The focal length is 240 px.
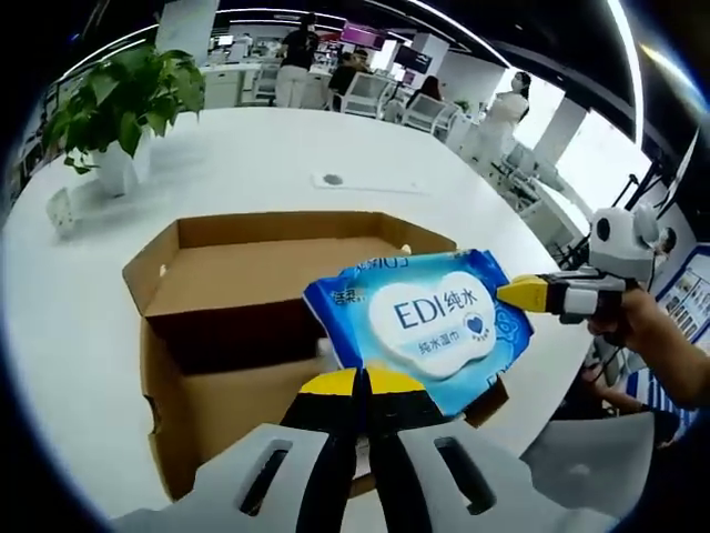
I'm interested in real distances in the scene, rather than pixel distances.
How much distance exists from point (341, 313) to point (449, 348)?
73 mm

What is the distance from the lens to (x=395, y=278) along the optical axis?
16.1cm

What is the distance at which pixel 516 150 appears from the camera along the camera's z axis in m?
3.257

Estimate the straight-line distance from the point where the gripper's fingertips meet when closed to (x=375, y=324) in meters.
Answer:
0.021

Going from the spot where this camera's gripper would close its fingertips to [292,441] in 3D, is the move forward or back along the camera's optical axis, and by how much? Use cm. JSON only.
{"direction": "back", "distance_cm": 7.5}

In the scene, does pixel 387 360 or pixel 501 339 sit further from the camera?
pixel 501 339

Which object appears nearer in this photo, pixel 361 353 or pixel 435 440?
pixel 435 440

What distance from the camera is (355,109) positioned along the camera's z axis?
7.214ft

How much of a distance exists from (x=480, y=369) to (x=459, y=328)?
35 mm

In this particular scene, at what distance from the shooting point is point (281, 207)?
1.216ft

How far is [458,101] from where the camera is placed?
3.645 metres

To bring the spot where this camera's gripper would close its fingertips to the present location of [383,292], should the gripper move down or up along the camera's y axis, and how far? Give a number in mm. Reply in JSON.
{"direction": "up", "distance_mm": 32}

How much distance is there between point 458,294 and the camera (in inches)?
6.62

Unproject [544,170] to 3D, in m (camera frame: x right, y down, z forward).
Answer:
(3.187, -1.649, 2.969)

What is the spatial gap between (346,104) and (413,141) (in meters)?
1.803

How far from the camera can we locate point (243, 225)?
0.270 metres

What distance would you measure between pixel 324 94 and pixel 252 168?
2.677m

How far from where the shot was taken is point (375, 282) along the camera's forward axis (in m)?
0.155

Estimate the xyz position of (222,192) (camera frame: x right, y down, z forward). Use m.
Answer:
(-0.252, -0.128, 0.353)

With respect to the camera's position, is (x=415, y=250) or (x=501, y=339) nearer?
(x=501, y=339)

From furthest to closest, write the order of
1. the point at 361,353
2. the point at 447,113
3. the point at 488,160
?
the point at 488,160, the point at 447,113, the point at 361,353

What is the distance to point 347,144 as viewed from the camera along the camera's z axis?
623 millimetres

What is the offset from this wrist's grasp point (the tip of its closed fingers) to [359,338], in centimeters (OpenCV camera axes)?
(0.1, -0.9, 0.5)

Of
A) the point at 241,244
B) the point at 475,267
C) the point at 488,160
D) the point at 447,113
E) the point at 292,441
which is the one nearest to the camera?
the point at 292,441

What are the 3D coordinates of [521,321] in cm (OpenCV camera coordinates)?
(14.2, 5.1, 17.0)

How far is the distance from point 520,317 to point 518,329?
14 millimetres

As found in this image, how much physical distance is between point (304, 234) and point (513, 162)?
4.485 metres
